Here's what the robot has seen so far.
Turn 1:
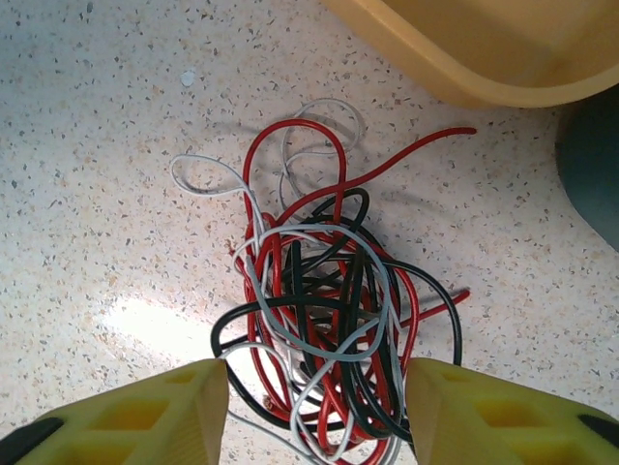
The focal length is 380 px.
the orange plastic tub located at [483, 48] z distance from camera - 7.2 inches
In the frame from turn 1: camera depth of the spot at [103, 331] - 8.5 inches
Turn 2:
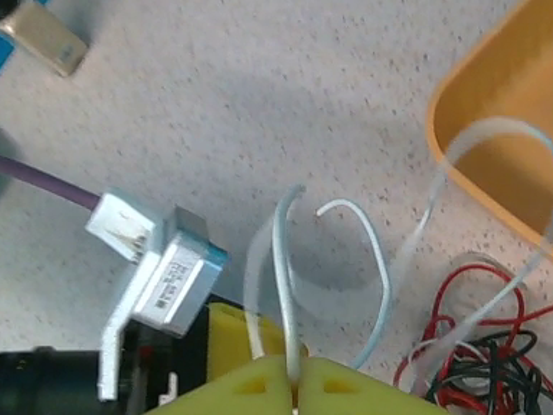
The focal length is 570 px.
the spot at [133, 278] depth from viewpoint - 8.7 inches
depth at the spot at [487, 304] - 14.2 inches
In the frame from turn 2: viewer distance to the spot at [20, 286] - 19.8 inches
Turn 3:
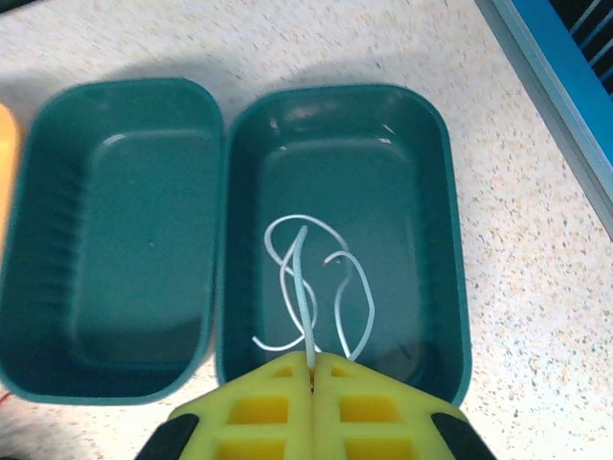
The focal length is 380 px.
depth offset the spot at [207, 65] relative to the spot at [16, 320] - 3.7 inches
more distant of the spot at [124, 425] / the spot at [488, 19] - the spot at [488, 19]
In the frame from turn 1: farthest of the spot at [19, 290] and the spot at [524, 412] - the spot at [19, 290]
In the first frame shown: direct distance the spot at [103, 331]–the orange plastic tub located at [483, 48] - 9.9 inches
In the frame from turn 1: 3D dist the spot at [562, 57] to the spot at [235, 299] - 7.8 inches
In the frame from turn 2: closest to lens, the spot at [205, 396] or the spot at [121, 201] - the spot at [205, 396]
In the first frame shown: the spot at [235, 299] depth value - 8.2 inches
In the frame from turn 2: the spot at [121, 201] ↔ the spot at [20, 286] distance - 12.1 inches
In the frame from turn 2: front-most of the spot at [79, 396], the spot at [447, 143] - the spot at [79, 396]
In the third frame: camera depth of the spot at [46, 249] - 12.2 inches
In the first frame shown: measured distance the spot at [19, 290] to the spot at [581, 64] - 11.9 inches
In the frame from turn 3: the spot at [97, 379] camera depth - 11.5 inches
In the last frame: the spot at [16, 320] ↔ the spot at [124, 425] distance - 4.6 inches
